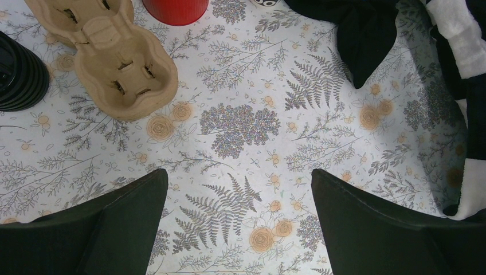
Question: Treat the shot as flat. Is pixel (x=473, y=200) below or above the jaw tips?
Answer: below

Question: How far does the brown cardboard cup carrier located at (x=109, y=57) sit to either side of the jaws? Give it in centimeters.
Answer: 17.1 centimeters left

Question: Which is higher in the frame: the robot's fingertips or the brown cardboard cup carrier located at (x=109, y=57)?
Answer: the brown cardboard cup carrier located at (x=109, y=57)

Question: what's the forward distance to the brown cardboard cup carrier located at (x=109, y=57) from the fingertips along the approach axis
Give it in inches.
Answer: 7.9 inches

